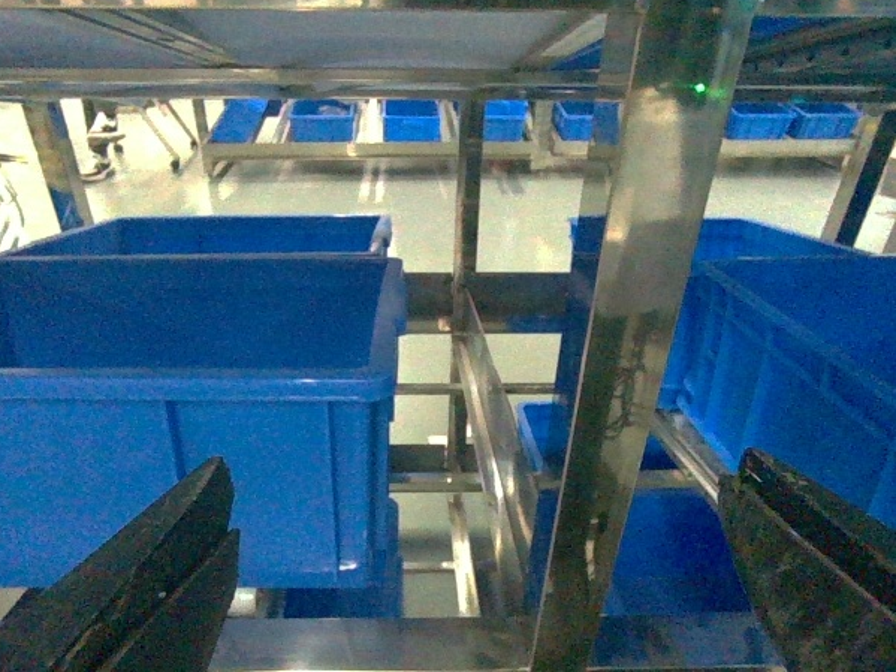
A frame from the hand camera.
Left/right offset of the blue box @ (77, 391) with respect to the end effector? Round it. Left 21 cm.
Please tell me the depth of the blue box @ (77, 391) as seen from the camera. Round it. ~35 cm.
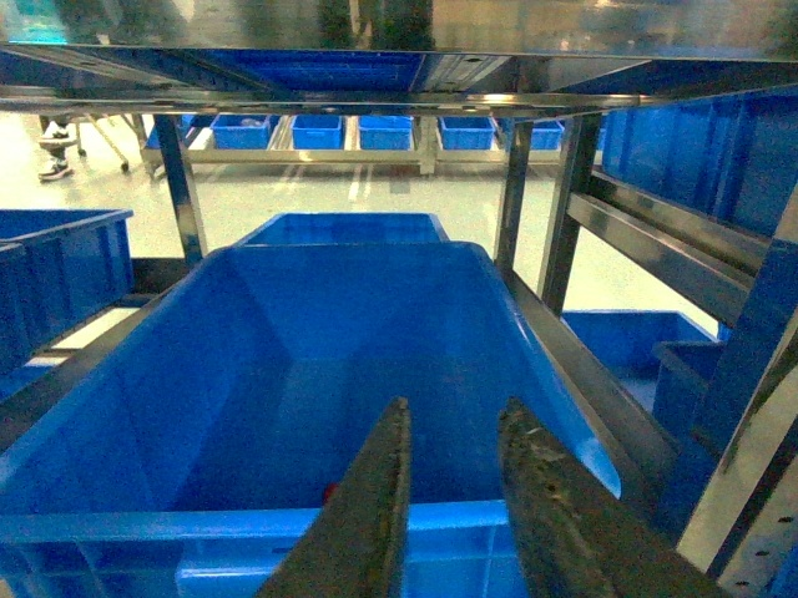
Left/right offset of the blue box @ (178, 472) with respect to the end effector? Round it. Left 22 cm.
Please tell me the depth of the blue box @ (178, 472) as seen from the camera. Round it. ~46 cm.
